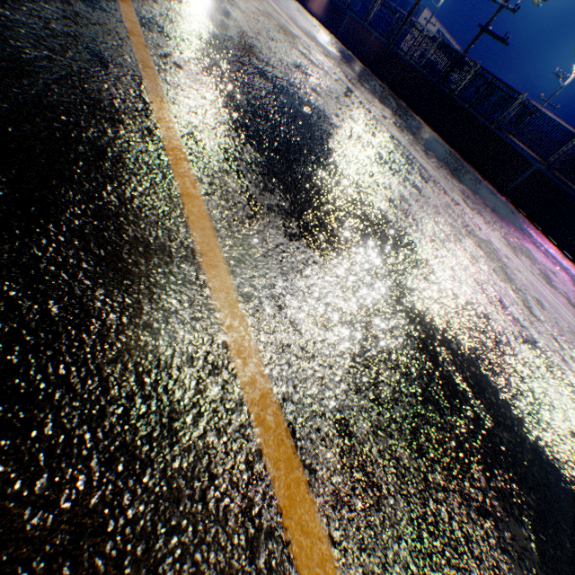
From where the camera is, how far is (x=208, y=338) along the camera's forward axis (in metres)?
1.15

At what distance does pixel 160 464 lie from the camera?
83cm

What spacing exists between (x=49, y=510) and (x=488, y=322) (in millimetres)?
3224

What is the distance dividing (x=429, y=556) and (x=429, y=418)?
0.59 metres

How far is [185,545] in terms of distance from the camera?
2.48ft

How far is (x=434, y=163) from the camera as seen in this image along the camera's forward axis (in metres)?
7.29

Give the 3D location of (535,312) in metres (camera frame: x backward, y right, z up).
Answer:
(-3.80, 3.28, -0.33)

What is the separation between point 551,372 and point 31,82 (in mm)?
4543

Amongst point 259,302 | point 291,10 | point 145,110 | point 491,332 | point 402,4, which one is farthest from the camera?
point 402,4

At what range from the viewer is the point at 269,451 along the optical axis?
1007mm

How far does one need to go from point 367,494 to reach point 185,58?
377 centimetres

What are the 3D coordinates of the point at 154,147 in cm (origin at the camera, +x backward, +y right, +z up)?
(-173, -80, 84)

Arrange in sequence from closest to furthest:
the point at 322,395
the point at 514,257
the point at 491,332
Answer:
the point at 322,395
the point at 491,332
the point at 514,257

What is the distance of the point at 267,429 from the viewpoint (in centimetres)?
105

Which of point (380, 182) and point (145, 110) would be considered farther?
point (380, 182)

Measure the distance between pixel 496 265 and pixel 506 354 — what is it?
2.25 meters

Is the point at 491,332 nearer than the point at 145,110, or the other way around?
the point at 145,110

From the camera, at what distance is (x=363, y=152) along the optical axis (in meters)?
4.24

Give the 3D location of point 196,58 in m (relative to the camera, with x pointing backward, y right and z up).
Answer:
(-3.01, -0.96, 2.40)

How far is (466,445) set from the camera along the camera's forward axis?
1.55 metres

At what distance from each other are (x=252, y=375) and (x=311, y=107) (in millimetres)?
4369

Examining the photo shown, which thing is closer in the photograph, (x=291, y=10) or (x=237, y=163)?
(x=237, y=163)

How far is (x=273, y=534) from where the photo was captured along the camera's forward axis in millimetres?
870
